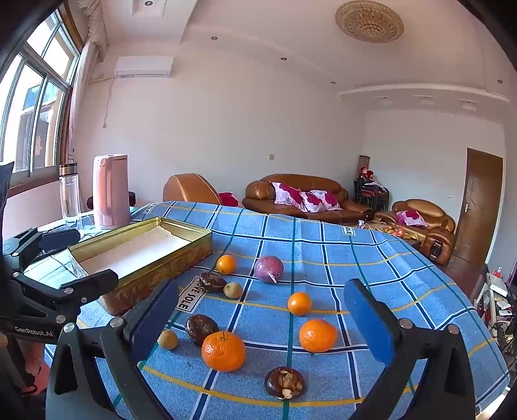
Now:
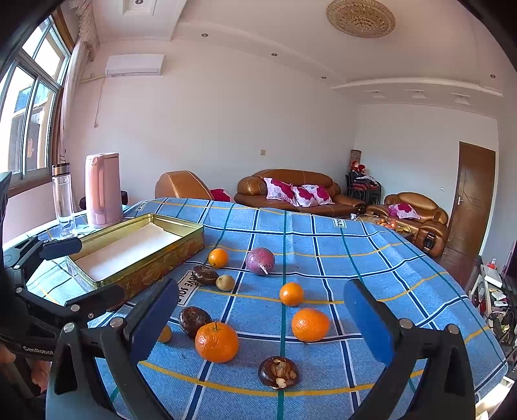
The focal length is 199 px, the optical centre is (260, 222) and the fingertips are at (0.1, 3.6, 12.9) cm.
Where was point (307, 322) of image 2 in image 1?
[314, 333]
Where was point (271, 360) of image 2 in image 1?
[278, 371]
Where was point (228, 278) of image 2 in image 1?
[236, 285]
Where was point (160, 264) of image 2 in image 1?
[167, 269]
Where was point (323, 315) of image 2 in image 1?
[331, 326]
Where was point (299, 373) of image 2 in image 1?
[305, 384]
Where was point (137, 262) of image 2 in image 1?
[143, 267]
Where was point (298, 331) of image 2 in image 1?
[305, 342]
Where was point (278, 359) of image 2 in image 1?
[285, 369]
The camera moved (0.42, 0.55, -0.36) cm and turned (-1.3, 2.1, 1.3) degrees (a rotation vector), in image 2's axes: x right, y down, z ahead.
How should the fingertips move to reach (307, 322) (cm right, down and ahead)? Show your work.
Match in image 1: (314, 333)
Lens distortion: too large to triangulate
Depth ≈ 20.0 cm
Right of the camera ≈ 5.3 cm
Down from the camera ≈ 11.3 cm
From the fingertips = (right, down, depth) - fingertips = (5.3, 11.3, 20.0) - (0.1, 3.6, 12.9) = (5.2, 7.7, 7.1) cm
Would closing now pinch that exact spot? no
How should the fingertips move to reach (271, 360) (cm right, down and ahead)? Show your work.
Match in image 1: (278, 371)
Lens distortion: too large to triangulate
Depth ≈ 16.2 cm
Right of the camera ≈ 1.0 cm
Down from the camera ≈ 13.6 cm
From the fingertips = (right, down, depth) - fingertips = (1.0, 13.6, 16.2) - (0.1, 3.6, 12.9) = (0.9, 10.0, 3.3) cm
Would closing now pinch that exact spot? no
